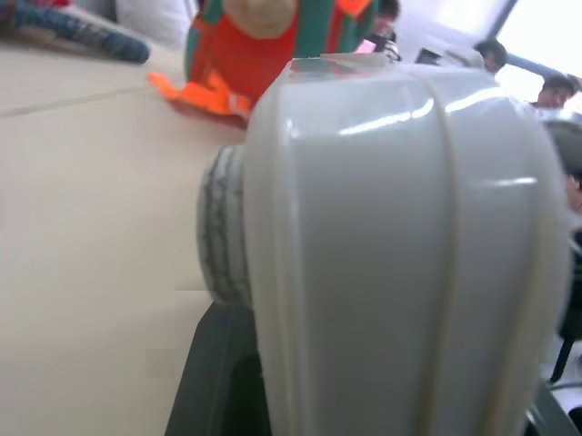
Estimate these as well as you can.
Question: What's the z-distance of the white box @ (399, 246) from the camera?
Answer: 5.1 centimeters

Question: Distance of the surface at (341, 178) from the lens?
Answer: 5.2 centimeters

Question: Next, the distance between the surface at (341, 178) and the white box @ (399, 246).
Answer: 1.3 centimeters

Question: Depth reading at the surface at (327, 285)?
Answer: 5.1 centimeters

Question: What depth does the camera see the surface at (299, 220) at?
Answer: 5.1 centimeters

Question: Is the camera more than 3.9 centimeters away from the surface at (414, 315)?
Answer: yes

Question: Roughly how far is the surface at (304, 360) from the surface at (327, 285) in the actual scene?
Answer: 1.1 centimeters

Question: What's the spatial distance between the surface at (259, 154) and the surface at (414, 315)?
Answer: 3.3 centimeters

